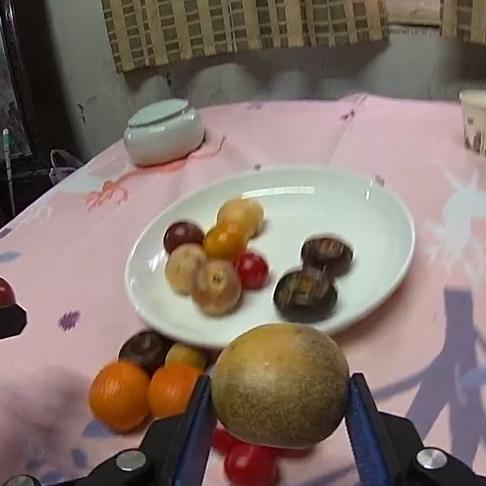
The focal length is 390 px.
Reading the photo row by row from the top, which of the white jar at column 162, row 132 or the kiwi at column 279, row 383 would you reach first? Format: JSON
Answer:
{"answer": "the white jar"}
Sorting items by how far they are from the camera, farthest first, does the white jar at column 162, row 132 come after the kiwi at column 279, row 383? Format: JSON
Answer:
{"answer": "no"}
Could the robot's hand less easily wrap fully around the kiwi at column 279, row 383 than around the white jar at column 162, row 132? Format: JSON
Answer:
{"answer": "no"}
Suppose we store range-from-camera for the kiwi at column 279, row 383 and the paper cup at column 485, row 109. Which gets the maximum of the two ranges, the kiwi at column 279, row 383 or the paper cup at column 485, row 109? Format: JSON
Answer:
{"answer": "the paper cup"}
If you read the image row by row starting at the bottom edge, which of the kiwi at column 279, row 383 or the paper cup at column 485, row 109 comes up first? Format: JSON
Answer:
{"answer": "the kiwi"}
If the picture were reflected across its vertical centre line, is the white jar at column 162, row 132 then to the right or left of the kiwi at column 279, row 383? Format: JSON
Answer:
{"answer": "right"}
